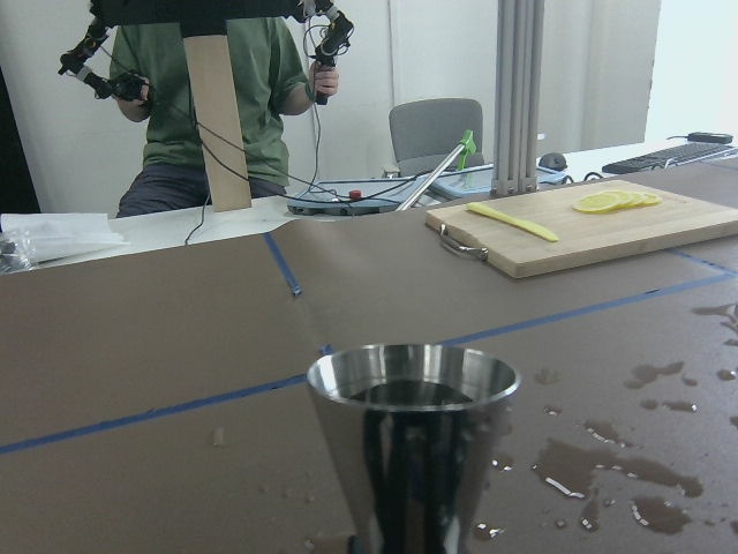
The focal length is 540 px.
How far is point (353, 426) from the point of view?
0.166 metres

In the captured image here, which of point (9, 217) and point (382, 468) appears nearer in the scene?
point (382, 468)

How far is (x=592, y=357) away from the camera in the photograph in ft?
1.314

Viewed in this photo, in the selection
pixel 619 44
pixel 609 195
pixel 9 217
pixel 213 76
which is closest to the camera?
pixel 609 195

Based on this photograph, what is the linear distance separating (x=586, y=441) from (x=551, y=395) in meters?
0.048

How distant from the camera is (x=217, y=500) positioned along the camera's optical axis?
29.6cm

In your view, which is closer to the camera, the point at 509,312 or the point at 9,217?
the point at 509,312

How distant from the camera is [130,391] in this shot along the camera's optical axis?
1.327 feet

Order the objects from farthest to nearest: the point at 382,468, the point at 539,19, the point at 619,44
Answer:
1. the point at 619,44
2. the point at 539,19
3. the point at 382,468

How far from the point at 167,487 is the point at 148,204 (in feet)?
4.197

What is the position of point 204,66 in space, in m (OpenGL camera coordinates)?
(-0.370, 0.479, -1.203)

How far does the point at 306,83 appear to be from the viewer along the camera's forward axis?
1.617 m

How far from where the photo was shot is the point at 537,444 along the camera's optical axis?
318mm

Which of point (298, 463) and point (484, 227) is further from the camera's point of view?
point (484, 227)

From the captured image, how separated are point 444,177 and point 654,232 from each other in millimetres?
780

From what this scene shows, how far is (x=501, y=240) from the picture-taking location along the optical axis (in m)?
0.604

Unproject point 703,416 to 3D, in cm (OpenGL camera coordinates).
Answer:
(20.6, -8.4, -32.9)

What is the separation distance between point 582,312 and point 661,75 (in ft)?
7.731

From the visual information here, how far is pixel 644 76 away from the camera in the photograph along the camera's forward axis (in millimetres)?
2368

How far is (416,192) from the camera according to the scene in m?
1.166

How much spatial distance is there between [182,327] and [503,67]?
22.47 inches

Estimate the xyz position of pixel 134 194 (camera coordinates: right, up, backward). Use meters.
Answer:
(-0.652, 0.237, -1.487)

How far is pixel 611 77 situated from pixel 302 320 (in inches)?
99.88
